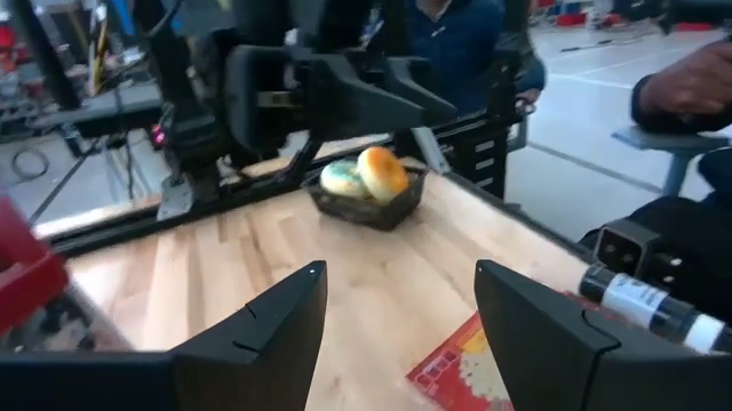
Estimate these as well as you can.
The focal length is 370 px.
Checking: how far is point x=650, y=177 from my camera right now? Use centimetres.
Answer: 224.9 centimetres
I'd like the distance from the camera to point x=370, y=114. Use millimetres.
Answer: 237 millimetres
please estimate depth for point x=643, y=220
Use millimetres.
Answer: 724 millimetres
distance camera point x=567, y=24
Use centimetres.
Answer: 598.8 centimetres
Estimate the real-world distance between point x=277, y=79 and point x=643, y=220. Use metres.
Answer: 0.778 metres
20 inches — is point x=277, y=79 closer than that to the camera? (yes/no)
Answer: yes
